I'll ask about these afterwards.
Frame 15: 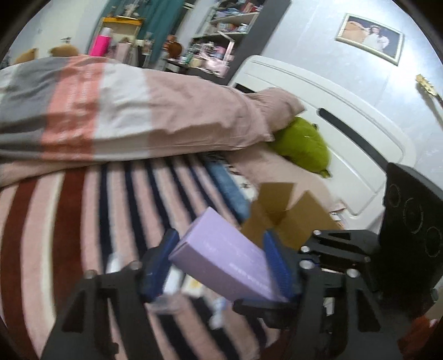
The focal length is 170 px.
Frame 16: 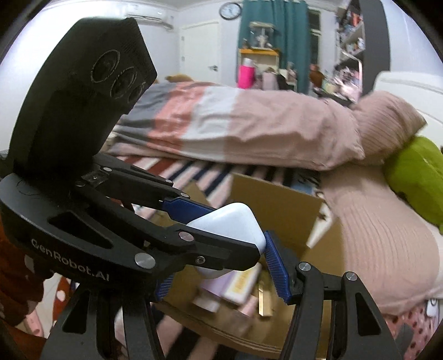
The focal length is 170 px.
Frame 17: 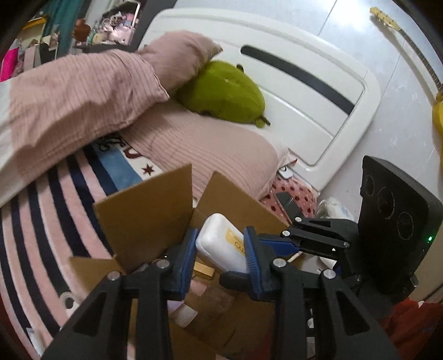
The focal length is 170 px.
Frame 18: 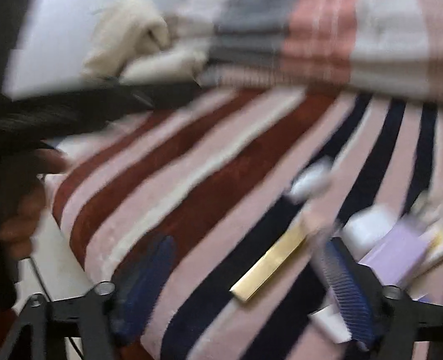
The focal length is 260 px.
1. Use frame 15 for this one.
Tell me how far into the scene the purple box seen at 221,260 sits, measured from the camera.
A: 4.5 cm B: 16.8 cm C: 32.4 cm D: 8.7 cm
D
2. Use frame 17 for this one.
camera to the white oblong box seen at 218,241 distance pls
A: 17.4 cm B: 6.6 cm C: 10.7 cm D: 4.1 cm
C
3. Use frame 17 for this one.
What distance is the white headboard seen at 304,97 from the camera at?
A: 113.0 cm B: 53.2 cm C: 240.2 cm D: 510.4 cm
B
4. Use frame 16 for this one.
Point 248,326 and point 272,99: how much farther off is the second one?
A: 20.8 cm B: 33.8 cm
B
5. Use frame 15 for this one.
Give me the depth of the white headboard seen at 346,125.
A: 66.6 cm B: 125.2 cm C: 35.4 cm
A
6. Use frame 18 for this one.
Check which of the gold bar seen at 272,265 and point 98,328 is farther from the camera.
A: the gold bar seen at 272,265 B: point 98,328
A
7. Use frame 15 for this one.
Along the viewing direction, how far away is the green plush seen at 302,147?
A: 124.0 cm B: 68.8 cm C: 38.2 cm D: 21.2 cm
B
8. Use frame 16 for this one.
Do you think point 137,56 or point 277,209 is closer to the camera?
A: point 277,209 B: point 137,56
B
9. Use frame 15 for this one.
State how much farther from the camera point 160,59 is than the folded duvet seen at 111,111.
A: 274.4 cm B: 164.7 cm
B
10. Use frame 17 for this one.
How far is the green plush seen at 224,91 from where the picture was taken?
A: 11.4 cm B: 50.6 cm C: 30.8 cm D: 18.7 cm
B
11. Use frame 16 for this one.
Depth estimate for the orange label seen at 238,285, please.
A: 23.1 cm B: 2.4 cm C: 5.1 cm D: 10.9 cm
A
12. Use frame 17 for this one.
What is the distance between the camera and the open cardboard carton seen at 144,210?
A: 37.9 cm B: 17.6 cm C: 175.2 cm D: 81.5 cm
B
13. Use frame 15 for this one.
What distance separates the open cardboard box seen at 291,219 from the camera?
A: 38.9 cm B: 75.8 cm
A
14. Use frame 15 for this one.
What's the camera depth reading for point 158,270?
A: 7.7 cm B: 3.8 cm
A
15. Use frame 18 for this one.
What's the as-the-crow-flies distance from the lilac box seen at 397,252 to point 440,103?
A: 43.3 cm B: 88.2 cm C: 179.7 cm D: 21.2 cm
A
